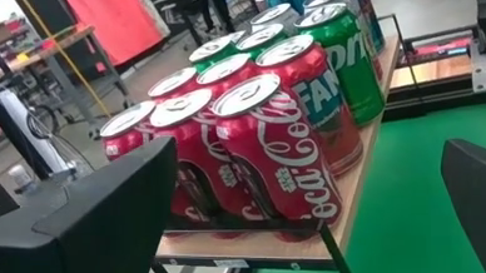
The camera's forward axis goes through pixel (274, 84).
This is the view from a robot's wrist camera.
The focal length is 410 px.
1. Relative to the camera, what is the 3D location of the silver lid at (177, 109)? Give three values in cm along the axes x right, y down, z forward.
[-7.7, 2.1, 32.2]
